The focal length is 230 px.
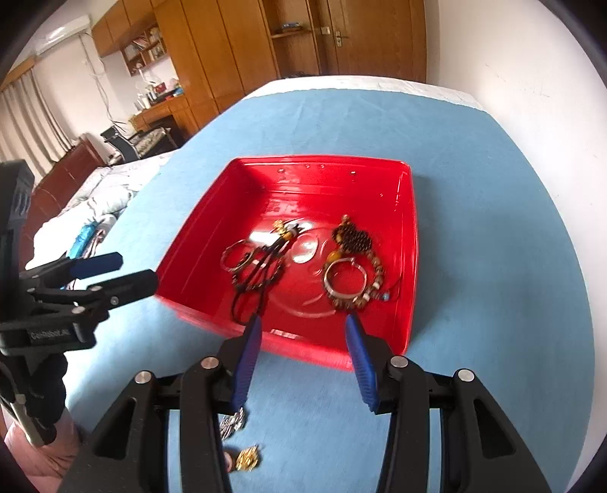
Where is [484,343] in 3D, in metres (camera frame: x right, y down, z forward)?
(0.186, 0.087, 0.174)

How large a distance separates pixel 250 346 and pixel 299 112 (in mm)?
634

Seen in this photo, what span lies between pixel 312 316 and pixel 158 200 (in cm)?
41.1

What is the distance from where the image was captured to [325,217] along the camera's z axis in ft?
0.990

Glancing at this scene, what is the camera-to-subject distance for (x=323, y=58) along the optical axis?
1.644 metres

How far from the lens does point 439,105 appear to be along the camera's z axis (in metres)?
0.526

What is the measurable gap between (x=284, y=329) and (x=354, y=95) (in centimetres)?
72.0

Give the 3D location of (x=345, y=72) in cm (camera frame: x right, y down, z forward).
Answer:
(43.1, -192.8, 181.8)

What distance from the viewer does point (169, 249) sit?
0.230 metres

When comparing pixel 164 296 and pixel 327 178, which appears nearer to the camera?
pixel 164 296

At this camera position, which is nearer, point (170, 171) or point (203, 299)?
point (203, 299)

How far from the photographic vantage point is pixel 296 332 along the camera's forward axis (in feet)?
0.729

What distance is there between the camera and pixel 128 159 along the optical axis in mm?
1707

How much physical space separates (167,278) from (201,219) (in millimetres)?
87

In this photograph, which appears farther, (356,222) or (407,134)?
(407,134)

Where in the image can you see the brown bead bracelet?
(374,279)

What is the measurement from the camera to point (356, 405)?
0.172 meters

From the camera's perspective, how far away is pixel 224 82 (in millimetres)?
1651
